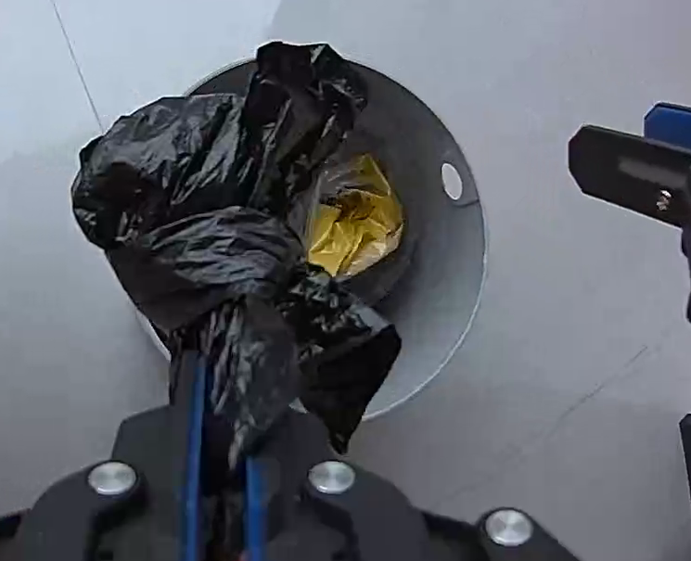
1. Point to a black trash bag.
(217, 218)
2. camera to pixel (148, 379) distance pls
(Unit: centimeters) Just the number.
53.8
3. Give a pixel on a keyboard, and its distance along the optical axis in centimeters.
Keyboard not visible
